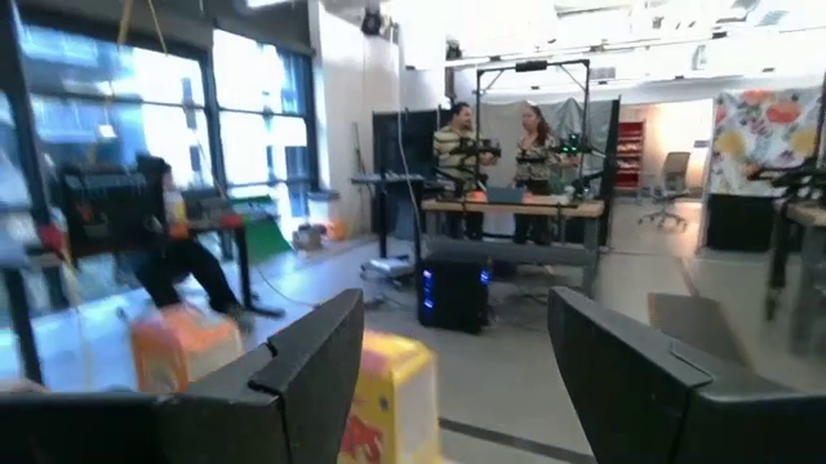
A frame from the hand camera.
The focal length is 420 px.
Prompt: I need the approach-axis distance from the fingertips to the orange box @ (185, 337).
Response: 13.1cm

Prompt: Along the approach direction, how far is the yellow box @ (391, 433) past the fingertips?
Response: 7.3cm

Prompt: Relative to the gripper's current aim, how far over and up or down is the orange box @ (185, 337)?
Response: Left 16.3cm; down 10.1cm

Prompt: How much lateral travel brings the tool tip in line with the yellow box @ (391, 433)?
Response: Left 2.6cm

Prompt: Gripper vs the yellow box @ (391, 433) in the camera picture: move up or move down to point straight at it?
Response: Down

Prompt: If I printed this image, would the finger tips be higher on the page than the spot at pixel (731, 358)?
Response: Yes

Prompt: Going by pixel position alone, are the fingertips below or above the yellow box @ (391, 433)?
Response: Above

